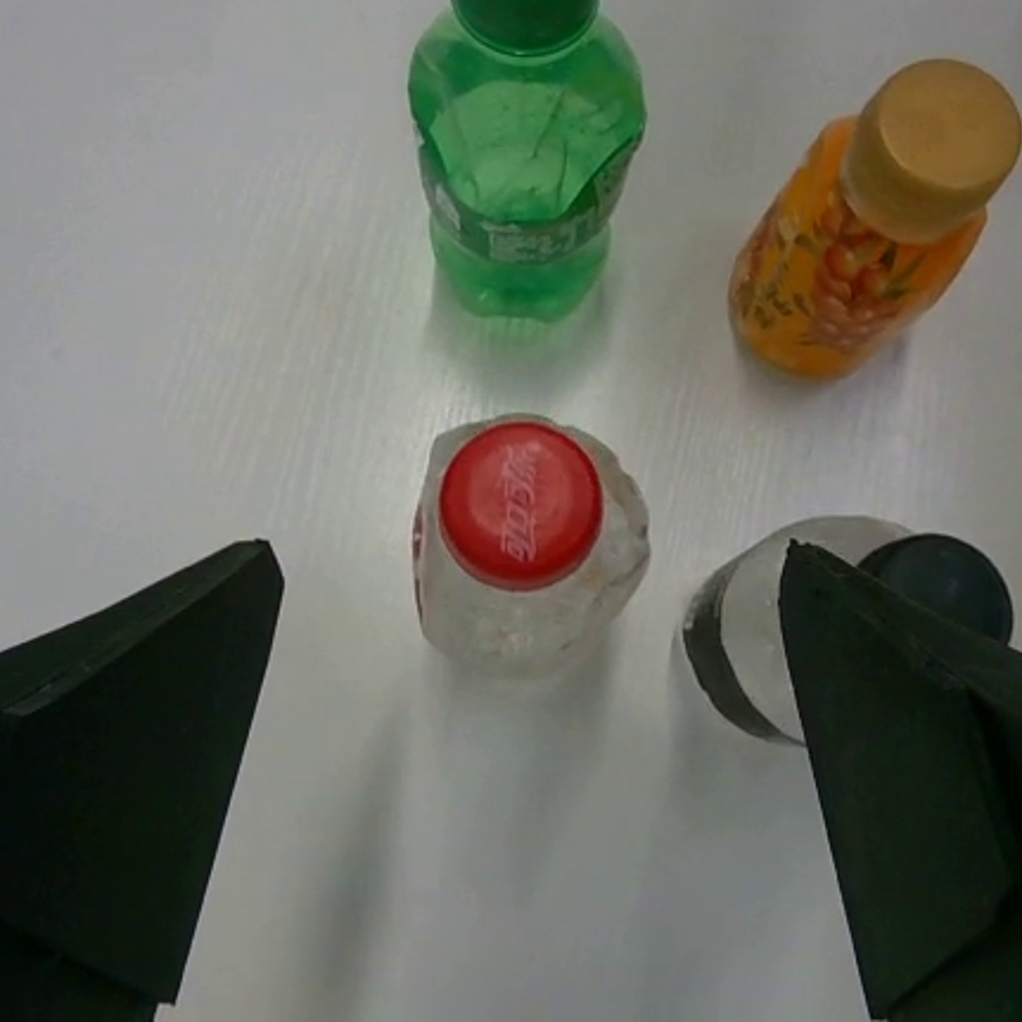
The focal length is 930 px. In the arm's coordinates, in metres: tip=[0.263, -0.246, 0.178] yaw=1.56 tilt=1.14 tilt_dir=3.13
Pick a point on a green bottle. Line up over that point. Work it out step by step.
Green bottle: at (529, 110)
Spot straight below the gripper: (522, 580)
Gap right in the image ~ 0.000 m
Gap up in the image ~ 0.119 m
Image right, in the arm's axes = (cos(yaw), sin(yaw)) = (cos(1.56), sin(1.56)) = (0.011, 1.000)
Image up, in the arm's axes = (-sin(yaw), cos(yaw)) = (-1.000, 0.011)
Move = gap right * image right + gap up * image up = 0.000 * (0.011, 1.000) + 0.119 * (-1.000, 0.011) = (-0.119, 0.001) m
Goal = tip + move = (0.263, -0.246) + (-0.119, 0.001) = (0.144, -0.245) m
Distance to move = sqrt((-0.119)**2 + 0.001**2) = 0.119 m
Lined up before moving (within 0.02 m)? 0.119 >= 0.02, so no
